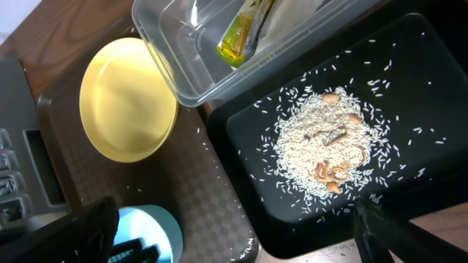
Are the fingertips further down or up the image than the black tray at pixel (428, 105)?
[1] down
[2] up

[1]

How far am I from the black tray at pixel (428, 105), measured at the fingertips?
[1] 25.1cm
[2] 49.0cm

[1]

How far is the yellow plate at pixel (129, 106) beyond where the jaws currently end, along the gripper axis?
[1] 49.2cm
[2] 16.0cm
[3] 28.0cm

[3]

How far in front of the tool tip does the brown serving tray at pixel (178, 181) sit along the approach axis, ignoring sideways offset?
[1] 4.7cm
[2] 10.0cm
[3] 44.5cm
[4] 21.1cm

[4]

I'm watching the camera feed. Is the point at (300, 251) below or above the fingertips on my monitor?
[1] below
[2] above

[1]

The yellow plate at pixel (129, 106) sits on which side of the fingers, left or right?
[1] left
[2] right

[1]

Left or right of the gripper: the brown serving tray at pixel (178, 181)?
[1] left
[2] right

[1]

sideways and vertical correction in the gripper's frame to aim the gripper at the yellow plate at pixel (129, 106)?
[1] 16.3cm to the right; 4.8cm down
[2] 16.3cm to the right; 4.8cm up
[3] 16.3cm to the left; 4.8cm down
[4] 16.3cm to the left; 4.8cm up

[3]

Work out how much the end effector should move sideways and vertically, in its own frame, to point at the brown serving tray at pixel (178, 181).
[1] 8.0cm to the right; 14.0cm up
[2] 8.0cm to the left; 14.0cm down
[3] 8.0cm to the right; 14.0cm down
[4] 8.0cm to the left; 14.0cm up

[2]

